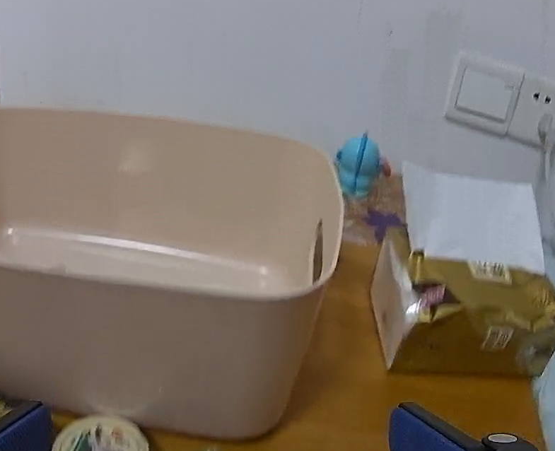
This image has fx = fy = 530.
In camera coordinates, pixel column 512, row 225 has a depth of 39.6 centimetres.
In this image, the depth of pixel column 59, row 428 is roughly 26.8 centimetres.
The depth at pixel column 366, row 144 is 56.7 centimetres.
Pixel column 327, row 314 is at a depth of 40.3 centimetres.
Between pixel column 126, row 105 and pixel column 54, row 183, the more distant from the lens is pixel column 126, row 105.
